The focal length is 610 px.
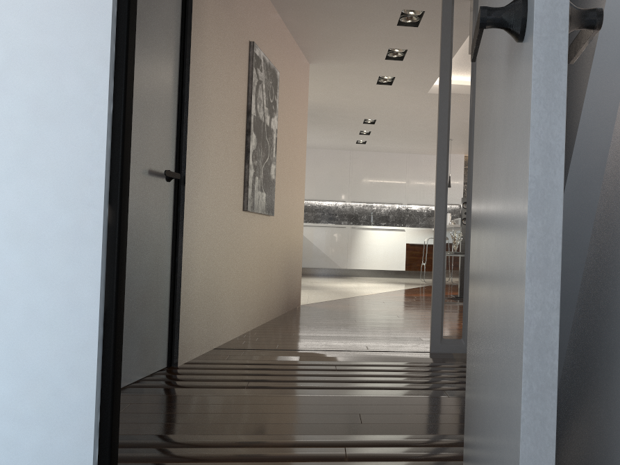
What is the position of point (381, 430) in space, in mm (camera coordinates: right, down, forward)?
(254, 707, 2162)

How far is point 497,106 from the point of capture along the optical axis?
1.04 m

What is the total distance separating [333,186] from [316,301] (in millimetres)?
5694

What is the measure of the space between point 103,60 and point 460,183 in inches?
103

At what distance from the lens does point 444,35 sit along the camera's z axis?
3752 mm

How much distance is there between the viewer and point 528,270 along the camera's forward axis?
672mm

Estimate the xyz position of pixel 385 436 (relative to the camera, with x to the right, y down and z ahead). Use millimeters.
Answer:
(260, 706, 2092)

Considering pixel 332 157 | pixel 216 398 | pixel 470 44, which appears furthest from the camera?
pixel 332 157

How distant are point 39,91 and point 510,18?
4.00ft

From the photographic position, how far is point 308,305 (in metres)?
6.41

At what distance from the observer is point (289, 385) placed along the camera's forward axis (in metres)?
2.84

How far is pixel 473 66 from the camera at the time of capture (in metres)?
3.75

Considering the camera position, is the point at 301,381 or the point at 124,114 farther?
the point at 301,381

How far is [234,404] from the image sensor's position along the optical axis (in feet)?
8.22

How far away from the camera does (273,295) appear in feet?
17.1

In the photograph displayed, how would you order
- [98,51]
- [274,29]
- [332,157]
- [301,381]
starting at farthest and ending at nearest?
[332,157] → [274,29] → [301,381] → [98,51]

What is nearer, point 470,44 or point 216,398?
point 216,398

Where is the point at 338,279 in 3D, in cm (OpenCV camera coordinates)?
(51, 83, 1090)

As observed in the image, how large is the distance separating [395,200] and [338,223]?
1.27 meters

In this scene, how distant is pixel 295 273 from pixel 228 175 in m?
2.29

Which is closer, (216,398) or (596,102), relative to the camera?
(596,102)

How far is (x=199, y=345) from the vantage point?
3.54 metres

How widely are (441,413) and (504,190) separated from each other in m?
1.69
